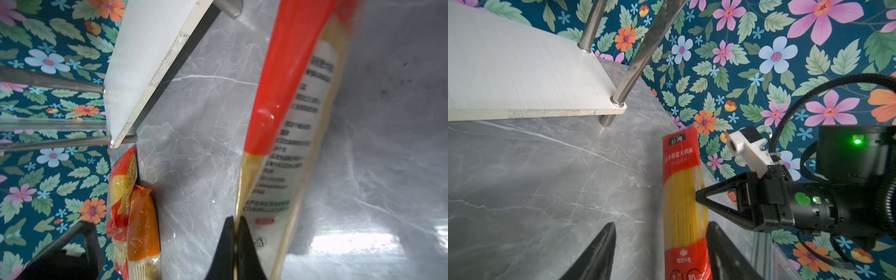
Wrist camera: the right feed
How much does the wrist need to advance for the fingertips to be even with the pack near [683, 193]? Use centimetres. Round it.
About 12 centimetres along the axis.
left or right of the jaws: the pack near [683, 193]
right
